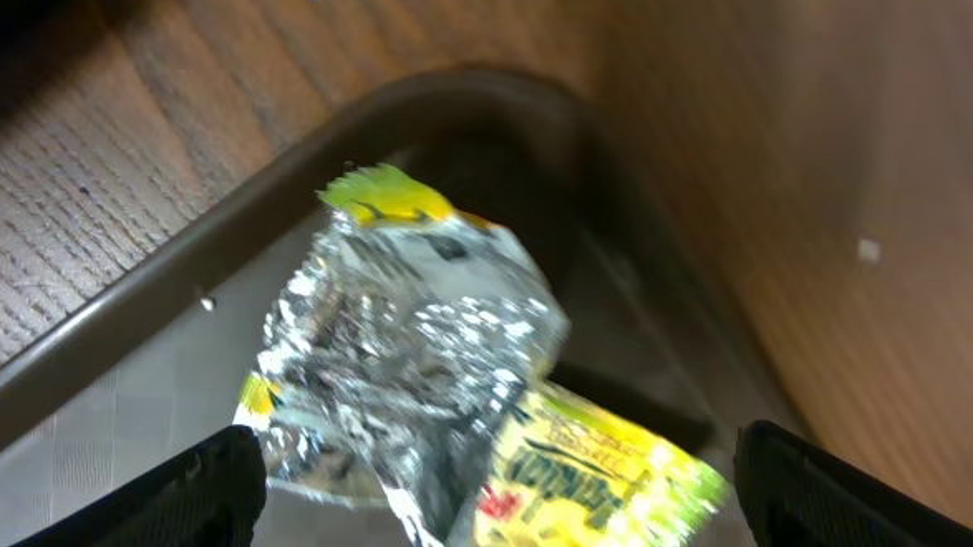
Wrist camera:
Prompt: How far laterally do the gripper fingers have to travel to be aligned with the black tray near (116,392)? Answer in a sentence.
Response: It comes to 9.2 centimetres left.

